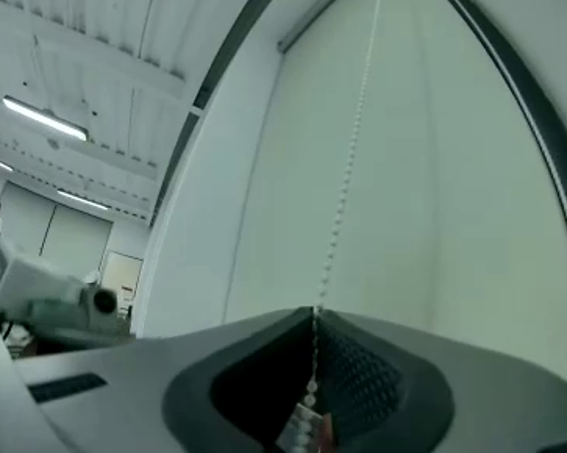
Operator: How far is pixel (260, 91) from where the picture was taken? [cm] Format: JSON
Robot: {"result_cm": 94.8}
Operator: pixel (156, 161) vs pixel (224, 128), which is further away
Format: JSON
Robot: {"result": "pixel (156, 161)"}
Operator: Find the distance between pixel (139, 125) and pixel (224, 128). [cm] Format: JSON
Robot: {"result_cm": 240.8}
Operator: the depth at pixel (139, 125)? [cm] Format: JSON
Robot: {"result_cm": 250.0}
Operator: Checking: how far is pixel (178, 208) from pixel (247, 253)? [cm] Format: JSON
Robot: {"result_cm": 24.7}
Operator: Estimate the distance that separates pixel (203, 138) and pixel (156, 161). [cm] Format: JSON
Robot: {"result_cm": 309.1}
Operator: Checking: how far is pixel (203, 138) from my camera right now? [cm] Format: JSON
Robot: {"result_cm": 77.9}
